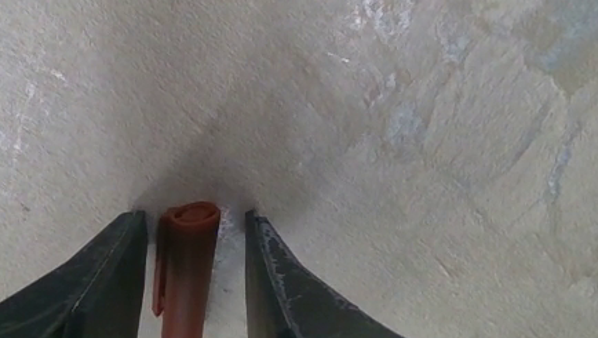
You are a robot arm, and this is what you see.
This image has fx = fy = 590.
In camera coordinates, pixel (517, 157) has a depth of 0.156 m.
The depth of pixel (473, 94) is 0.146 m.
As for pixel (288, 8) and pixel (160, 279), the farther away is pixel (160, 279).
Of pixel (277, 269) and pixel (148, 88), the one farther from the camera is pixel (148, 88).
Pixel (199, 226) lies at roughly 0.143 m from the camera.
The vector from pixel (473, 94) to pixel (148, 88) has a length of 0.077 m.
